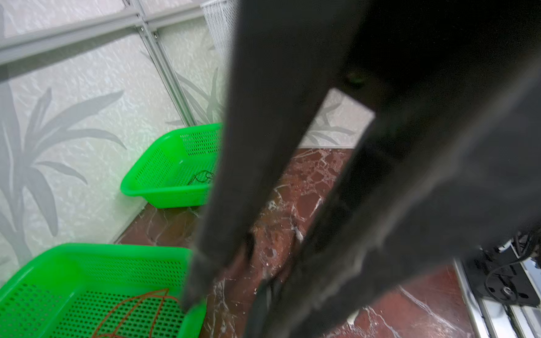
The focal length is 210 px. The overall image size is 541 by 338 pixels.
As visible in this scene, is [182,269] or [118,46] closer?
[182,269]

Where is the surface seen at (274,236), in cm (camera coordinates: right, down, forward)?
(0.9, 13.3, 43.5)

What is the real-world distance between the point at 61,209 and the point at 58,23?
1.201ft

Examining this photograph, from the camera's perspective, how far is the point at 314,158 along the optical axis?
0.587m

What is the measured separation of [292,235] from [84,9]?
26.24 inches

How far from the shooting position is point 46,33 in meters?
0.397

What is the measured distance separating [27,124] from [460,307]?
0.793m

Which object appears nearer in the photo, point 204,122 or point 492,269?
point 492,269

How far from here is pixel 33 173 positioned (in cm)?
41.0

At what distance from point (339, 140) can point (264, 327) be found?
0.664 meters

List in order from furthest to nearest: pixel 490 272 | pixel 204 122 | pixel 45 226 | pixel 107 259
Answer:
1. pixel 204 122
2. pixel 45 226
3. pixel 107 259
4. pixel 490 272

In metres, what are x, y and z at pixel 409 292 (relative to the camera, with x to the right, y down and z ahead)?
(0.217, 0.180, 0.318)

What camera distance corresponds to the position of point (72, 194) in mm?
469

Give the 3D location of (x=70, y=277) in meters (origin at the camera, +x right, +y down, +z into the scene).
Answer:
(-0.401, 0.204, 0.412)

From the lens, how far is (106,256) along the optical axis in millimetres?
373

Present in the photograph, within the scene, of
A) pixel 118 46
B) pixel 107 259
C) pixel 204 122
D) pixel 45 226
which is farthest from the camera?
pixel 204 122

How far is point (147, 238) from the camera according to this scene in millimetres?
499

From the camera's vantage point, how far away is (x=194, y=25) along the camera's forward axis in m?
0.577

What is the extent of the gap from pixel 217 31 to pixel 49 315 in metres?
0.622

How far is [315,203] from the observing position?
0.475 metres

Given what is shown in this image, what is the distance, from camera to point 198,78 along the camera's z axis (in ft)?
2.212

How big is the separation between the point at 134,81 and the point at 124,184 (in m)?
0.283

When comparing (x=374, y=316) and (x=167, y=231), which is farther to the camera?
(x=167, y=231)
